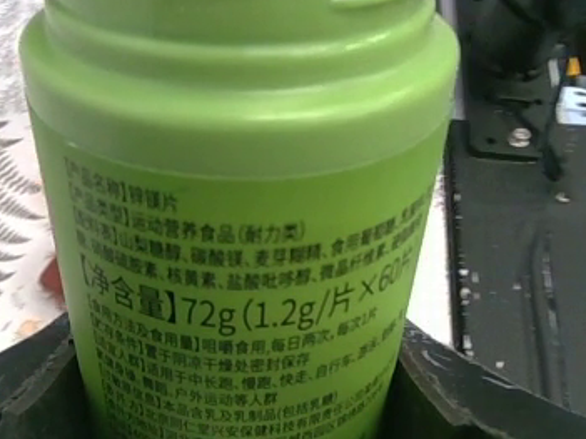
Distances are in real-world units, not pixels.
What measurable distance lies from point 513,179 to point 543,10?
0.386 feet

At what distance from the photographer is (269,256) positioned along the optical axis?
6.7cm

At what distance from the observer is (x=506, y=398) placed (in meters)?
0.087

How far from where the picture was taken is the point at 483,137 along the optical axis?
49.1 cm

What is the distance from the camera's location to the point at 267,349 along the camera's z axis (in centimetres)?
7.5

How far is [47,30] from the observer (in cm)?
6.4

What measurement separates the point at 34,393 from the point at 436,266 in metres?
0.390

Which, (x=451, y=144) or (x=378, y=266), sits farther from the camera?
(x=451, y=144)

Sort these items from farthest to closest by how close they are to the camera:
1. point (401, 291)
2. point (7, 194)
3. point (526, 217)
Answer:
point (526, 217) > point (7, 194) > point (401, 291)

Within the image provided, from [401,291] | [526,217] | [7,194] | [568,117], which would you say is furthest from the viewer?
[568,117]

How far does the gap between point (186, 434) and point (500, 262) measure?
0.401 meters

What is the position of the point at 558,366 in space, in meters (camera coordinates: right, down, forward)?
(0.168, 0.094, 0.426)

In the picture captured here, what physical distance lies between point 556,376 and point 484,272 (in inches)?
3.08

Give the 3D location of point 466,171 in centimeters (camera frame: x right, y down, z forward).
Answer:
(12.6, -3.5, 48.4)

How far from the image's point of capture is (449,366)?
0.099 m

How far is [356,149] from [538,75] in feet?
1.641

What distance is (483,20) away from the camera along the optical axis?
0.508 metres

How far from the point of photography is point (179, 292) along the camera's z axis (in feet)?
0.230

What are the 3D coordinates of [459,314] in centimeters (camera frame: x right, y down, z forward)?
(10.9, 6.3, 43.7)

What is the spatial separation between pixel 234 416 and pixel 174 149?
38 millimetres

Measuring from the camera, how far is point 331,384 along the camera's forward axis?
0.083m

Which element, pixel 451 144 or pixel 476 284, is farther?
pixel 451 144

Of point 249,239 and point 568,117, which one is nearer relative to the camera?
point 249,239
